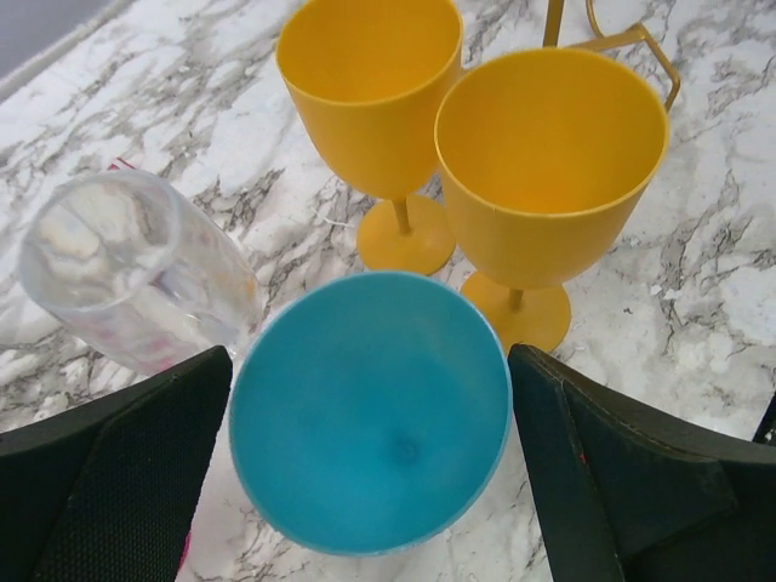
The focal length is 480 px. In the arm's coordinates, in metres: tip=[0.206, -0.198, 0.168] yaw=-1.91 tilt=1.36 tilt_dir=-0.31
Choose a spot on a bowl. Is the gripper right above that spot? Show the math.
Bowl: pixel (370, 412)
Where the gripper would land: (383, 383)
Offset right in the picture: about -0.006 m
Offset up in the picture: about -0.009 m
Picture right, in the arm's axes = (cos(yaw), sin(yaw)) = (cos(-1.91), sin(-1.91)) = (-0.333, -0.943)
Picture up, in the arm's axes = (-sin(yaw), cos(yaw)) = (0.943, -0.333)
Move = offset right * picture right + offset up * picture up = -0.006 * (-0.333, -0.943) + (-0.009) * (0.943, -0.333) = (-0.006, 0.009) m
Target = tip + move = (0.206, -0.198) + (-0.006, 0.009) = (0.200, -0.189) m
Distance to move = sqrt((-0.006)^2 + 0.009^2) = 0.011 m
Lined up (within 0.02 m)? 0.011 < 0.02, so yes
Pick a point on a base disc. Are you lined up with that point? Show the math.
Base disc: pixel (540, 321)
Where the gripper would land: (383, 383)
Offset right in the picture: about 0.083 m
Offset up in the picture: about 0.076 m
Picture right, in the arm's axes = (cos(yaw), sin(yaw)) = (cos(-1.91), sin(-1.91)) = (-0.333, -0.943)
Picture up, in the arm's axes = (-sin(yaw), cos(yaw)) = (0.943, -0.333)
Move = offset right * picture right + offset up * picture up = 0.083 * (-0.333, -0.943) + 0.076 * (0.943, -0.333) = (0.044, -0.104) m
Target = tip + move = (0.206, -0.198) + (0.044, -0.104) = (0.250, -0.302) m
Distance to move = sqrt(0.044^2 + (-0.104)^2) = 0.113 m
Lined up (within 0.02 m)? 0.113 >= 0.02, so no
